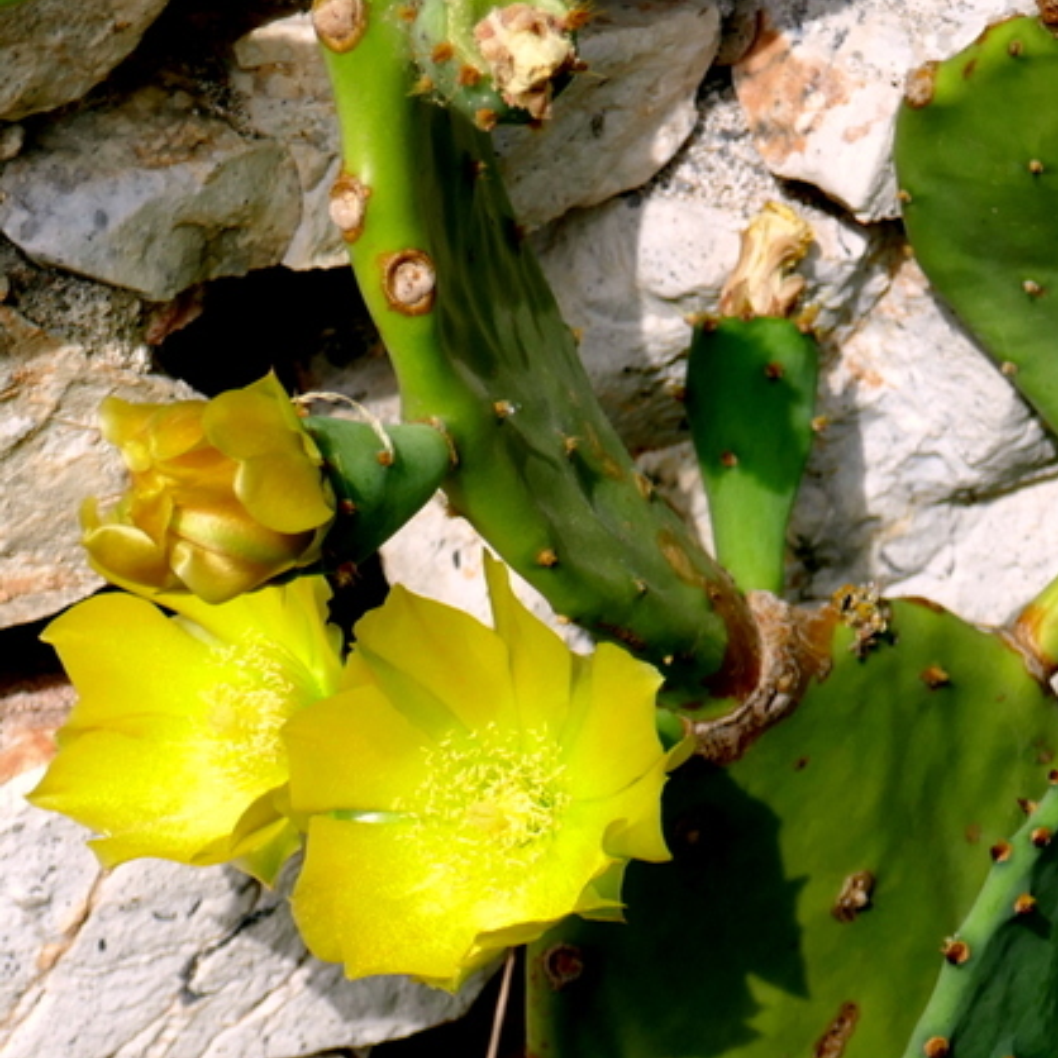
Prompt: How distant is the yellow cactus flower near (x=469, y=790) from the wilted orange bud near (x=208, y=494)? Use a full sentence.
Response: A string stretched from the wilted orange bud near (x=208, y=494) to the yellow cactus flower near (x=469, y=790) would measure 10.4 cm.

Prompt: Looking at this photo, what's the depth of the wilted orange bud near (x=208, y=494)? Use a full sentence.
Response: The distance between the camera and the wilted orange bud near (x=208, y=494) comes out to 44.7 cm.

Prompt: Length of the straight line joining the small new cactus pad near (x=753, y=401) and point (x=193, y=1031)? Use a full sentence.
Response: A straight line from the small new cactus pad near (x=753, y=401) to point (x=193, y=1031) would be 20.0 cm long.

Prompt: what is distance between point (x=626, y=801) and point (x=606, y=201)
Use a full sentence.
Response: Point (x=606, y=201) lies at a distance from point (x=626, y=801) of about 18.9 cm.

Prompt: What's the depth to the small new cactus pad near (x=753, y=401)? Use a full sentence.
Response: In camera coordinates, the small new cactus pad near (x=753, y=401) has a depth of 59.3 cm.

